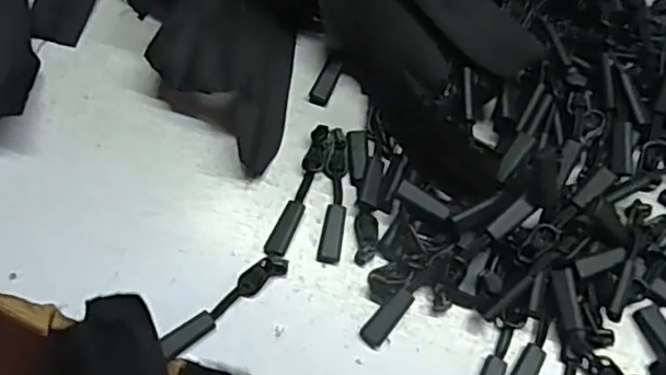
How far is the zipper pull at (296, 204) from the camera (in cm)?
28.3
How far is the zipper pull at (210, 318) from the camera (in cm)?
26.2
